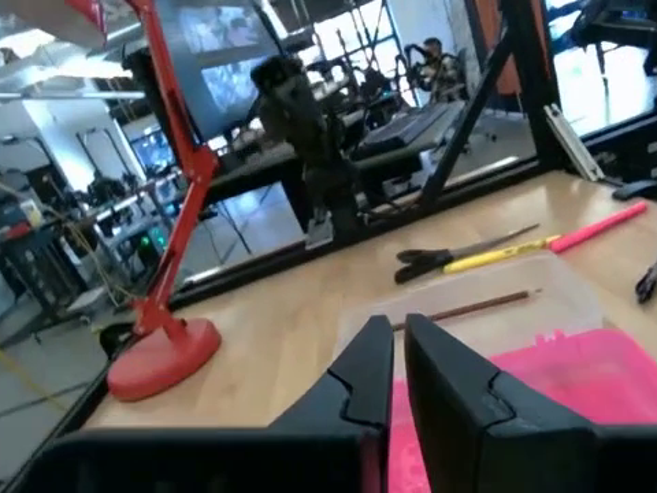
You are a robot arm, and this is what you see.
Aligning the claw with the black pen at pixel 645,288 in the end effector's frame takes 24.1 centimetres right and 10.4 centimetres down.
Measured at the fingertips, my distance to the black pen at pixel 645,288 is 36.2 centimetres.
